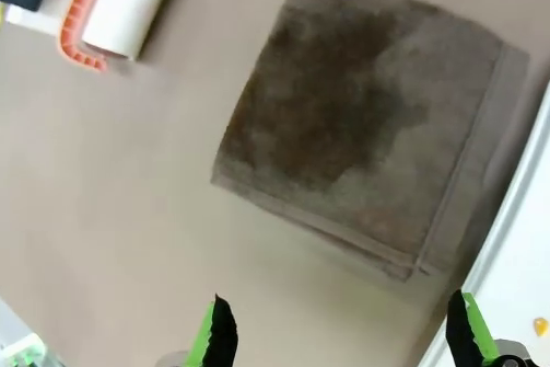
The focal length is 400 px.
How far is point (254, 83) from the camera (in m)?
0.260
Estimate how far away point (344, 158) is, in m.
0.251
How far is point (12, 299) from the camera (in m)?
0.359
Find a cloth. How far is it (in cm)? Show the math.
Location: (358, 161)
Endpoints: (329, 235), (428, 3)
Size in the image = √((428 - 329)² + (235 - 3)²) = 252 px
Real size ≈ 16.3 cm
Distance from the camera = focal length · real size / size in the image = 400 · 16.3 / 252 = 25.9 cm
